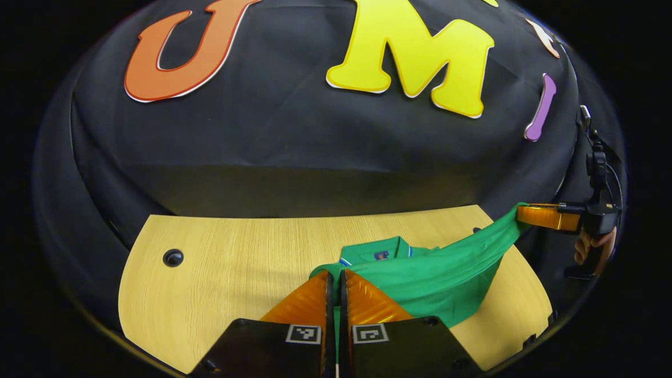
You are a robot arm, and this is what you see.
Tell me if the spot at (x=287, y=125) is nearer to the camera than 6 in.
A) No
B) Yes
A) No

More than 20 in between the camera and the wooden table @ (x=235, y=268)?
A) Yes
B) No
B) No

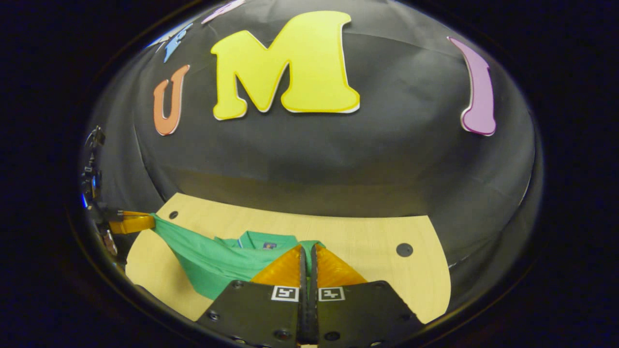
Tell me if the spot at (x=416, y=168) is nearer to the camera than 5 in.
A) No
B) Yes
A) No

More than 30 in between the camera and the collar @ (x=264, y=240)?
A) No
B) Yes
A) No

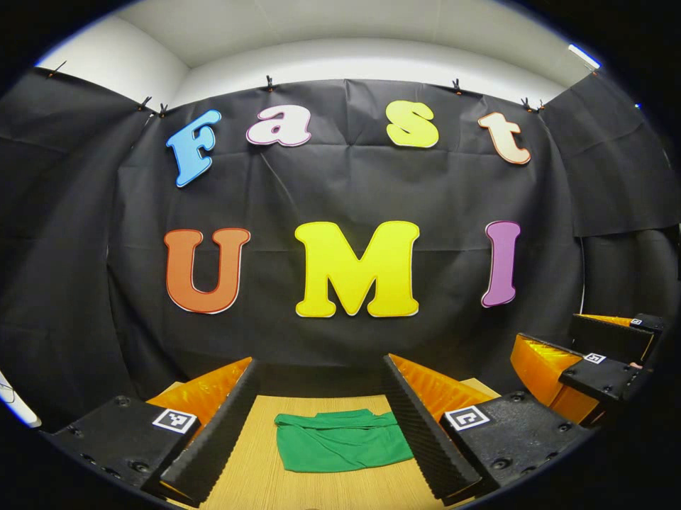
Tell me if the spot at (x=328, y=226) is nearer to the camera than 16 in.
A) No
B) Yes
A) No

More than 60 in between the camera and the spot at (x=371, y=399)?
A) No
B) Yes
A) No

